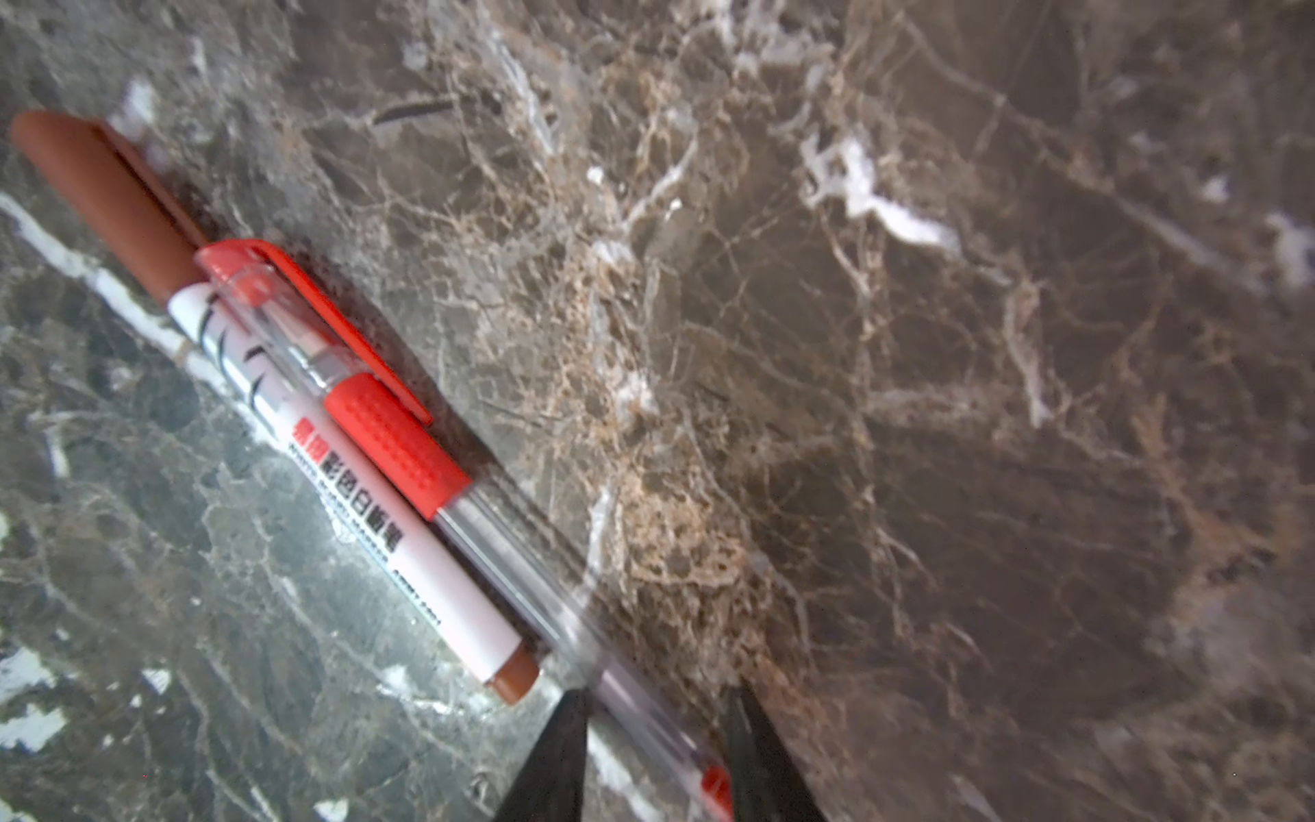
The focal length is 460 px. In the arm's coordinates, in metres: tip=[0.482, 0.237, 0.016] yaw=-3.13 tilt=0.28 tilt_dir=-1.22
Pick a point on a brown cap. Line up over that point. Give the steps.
Brown cap: at (514, 680)
Going straight down, the gripper lands at: (650, 658)
Offset right in the picture ~ -0.028 m
Offset up in the picture ~ -0.001 m
Picture right, in the arm's axes = (cos(yaw), sin(yaw)) = (cos(-3.13), sin(-3.13)) = (-1.000, -0.012)
Picture up, in the arm's axes = (-sin(yaw), cos(yaw)) = (0.012, -1.000)
Move = offset right * picture right + offset up * picture up = -0.028 * (-1.000, -0.012) + (-0.001) * (0.012, -1.000) = (0.028, 0.001) m
New position = tip + move = (0.482, 0.237) + (0.028, 0.001) = (0.510, 0.238) m
Length of the move = sqrt(0.028**2 + 0.001**2) = 0.028 m
Lined up before the move (within 0.02 m)? 0.028 >= 0.02, so no
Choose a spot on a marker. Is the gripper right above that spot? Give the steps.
Marker: at (139, 220)
Going straight down, the gripper lands at: (650, 658)
Offset right in the picture ~ -0.101 m
Offset up in the picture ~ 0.085 m
Picture right, in the arm's axes = (cos(yaw), sin(yaw)) = (cos(-3.13), sin(-3.13)) = (-1.000, -0.012)
Picture up, in the arm's axes = (-sin(yaw), cos(yaw)) = (0.012, -1.000)
Move = offset right * picture right + offset up * picture up = -0.101 * (-1.000, -0.012) + 0.085 * (0.012, -1.000) = (0.102, -0.084) m
New position = tip + move = (0.482, 0.237) + (0.102, -0.084) = (0.584, 0.153) m
Length of the move = sqrt(0.102**2 + (-0.084)**2) = 0.132 m
Lined up (within 0.02 m)? 0.132 >= 0.02, so no
